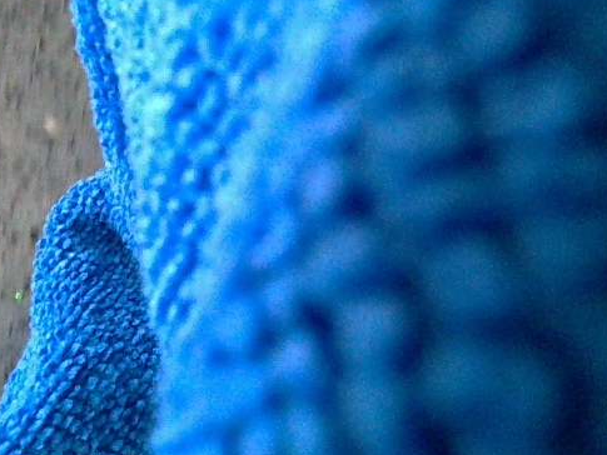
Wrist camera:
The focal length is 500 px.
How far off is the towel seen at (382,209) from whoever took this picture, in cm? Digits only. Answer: 4.8
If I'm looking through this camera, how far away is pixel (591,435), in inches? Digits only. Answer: 1.7
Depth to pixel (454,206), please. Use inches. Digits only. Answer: 1.9
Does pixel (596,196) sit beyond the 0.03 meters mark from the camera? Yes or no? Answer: Yes
